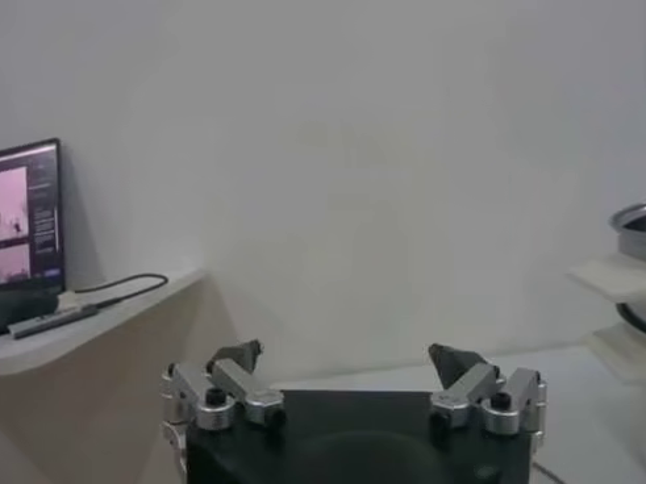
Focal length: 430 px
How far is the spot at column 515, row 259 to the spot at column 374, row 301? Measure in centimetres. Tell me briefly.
Approximately 21 cm.
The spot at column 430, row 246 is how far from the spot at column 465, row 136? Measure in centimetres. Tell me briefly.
I'd say 16 cm.
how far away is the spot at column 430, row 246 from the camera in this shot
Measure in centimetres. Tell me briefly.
Its depth is about 64 cm.
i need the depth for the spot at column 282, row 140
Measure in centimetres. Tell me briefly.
Estimated at 66 cm.
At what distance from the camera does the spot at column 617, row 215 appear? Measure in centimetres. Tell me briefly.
37 cm.
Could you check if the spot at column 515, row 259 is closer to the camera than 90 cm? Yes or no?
yes
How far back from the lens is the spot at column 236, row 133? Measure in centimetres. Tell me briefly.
Estimated at 67 cm.
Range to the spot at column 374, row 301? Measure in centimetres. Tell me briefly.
The spot at column 374, row 301 sits about 66 cm away.
